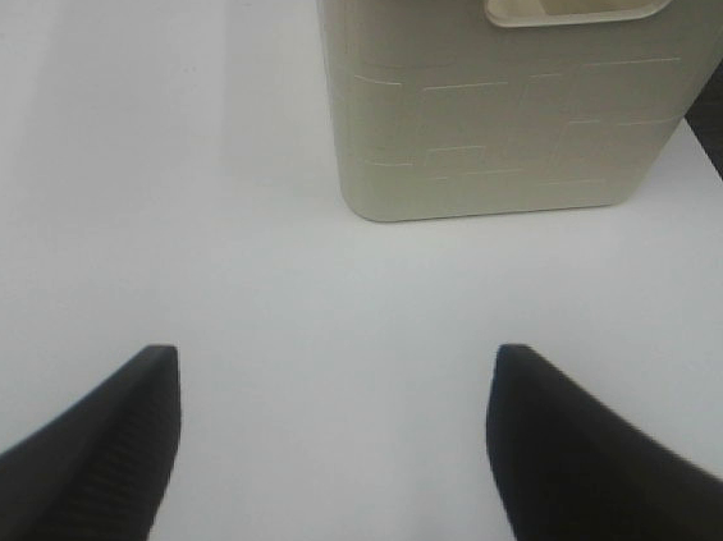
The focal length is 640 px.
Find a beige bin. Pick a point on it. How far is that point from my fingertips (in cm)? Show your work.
Where the fingertips would meet: at (335, 392), depth ≈ 12.0 cm
Beige bin: at (511, 76), depth ≈ 34.0 cm
Forward = object depth - fingertip depth = 34.0 - 12.0 = 22.0 cm
Right of the fingertips ≈ 9.3 cm
Down from the fingertips ≈ -11.1 cm
Straight-line distance = √(forward² + right² + down²) = √(22.0² + 9.3² + (-11.1)²) = 26.3 cm
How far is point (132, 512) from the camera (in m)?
0.095
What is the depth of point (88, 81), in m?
0.570
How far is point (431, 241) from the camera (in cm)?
45.7
